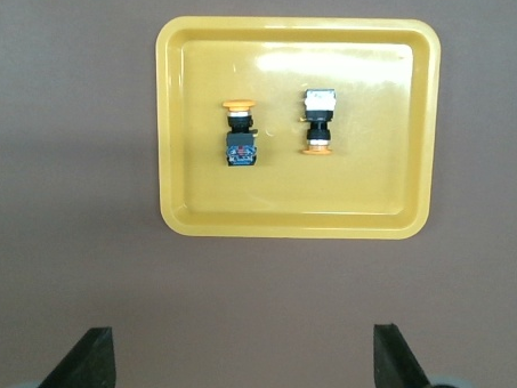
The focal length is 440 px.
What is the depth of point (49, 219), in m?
0.580
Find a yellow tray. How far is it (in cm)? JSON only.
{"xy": [363, 192], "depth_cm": 56.8}
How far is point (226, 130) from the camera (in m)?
0.558
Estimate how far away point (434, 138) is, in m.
0.533
